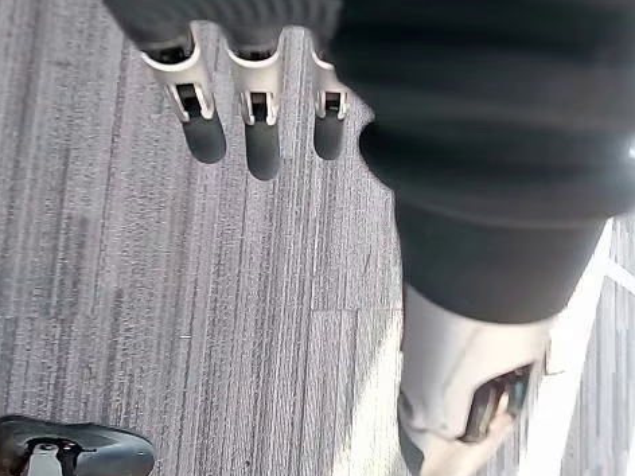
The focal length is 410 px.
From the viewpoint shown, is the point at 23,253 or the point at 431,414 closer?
the point at 431,414

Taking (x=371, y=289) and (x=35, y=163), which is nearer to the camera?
(x=35, y=163)

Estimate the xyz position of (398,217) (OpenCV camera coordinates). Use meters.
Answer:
(0.017, -0.004, 0.082)

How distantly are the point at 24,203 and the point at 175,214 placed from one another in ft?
0.541

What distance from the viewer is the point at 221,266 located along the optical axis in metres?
0.595

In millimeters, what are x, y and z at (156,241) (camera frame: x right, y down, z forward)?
(-215, 4, 547)

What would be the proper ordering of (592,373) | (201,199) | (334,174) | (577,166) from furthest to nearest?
(592,373) → (334,174) → (201,199) → (577,166)

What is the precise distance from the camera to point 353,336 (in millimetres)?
723

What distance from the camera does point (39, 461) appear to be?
0.449 metres

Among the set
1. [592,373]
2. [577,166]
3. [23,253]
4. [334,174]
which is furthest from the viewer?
[592,373]

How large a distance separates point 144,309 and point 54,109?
26.4 centimetres

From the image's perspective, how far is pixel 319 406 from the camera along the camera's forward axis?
0.685m

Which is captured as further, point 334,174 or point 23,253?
point 334,174

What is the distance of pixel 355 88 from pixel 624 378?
168.6 centimetres

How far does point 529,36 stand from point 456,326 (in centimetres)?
5.6

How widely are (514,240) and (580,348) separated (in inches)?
53.30

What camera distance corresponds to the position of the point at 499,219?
2.65 inches

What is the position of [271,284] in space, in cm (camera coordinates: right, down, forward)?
(-7.3, 7.2, 63.8)

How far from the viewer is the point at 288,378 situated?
25.72 inches

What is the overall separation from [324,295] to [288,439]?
238 millimetres

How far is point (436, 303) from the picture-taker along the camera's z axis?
8.7cm

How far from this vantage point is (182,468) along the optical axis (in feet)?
1.852

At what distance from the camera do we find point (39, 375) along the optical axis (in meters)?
0.478
